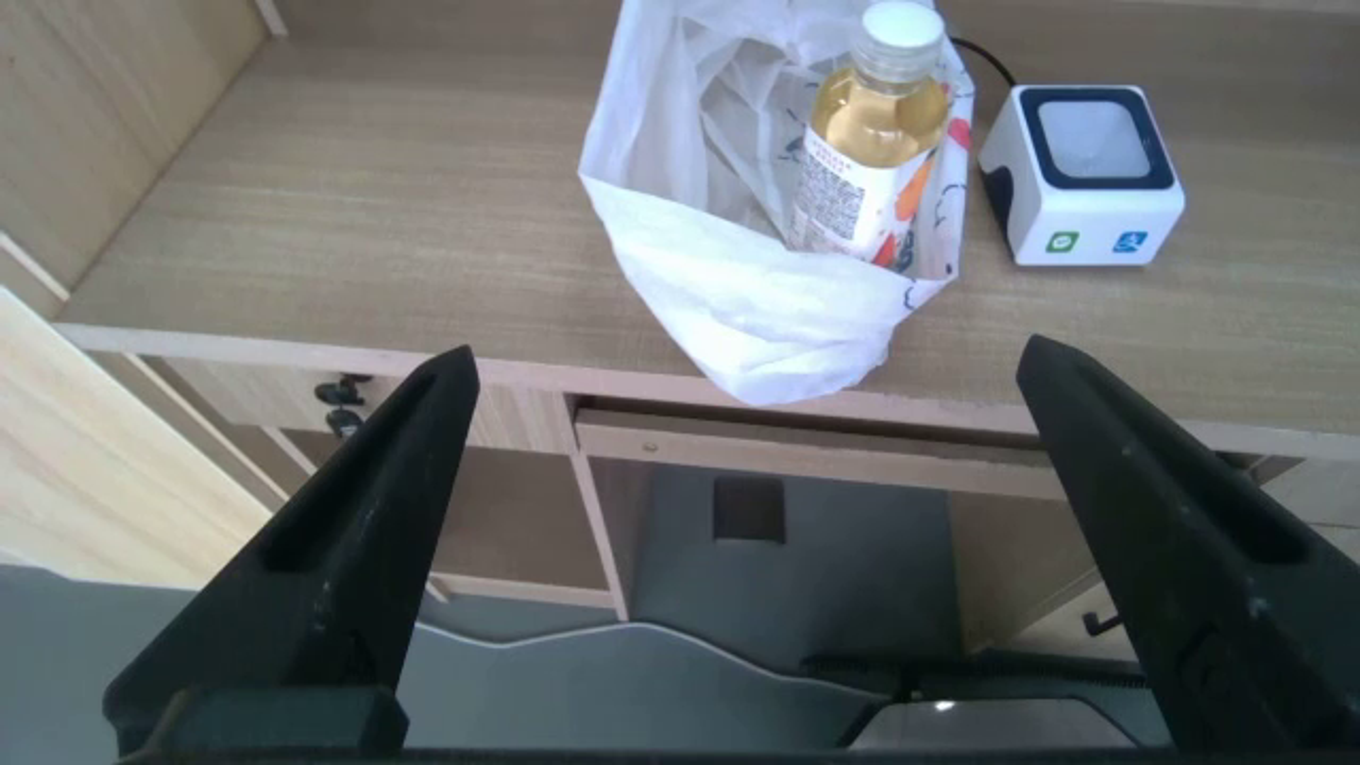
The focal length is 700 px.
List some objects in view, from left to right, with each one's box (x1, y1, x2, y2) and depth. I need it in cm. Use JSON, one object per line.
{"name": "white plastic bag", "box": [578, 0, 973, 406], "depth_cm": 48.3}
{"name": "clear juice bottle", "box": [790, 2, 948, 278], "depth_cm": 33.5}

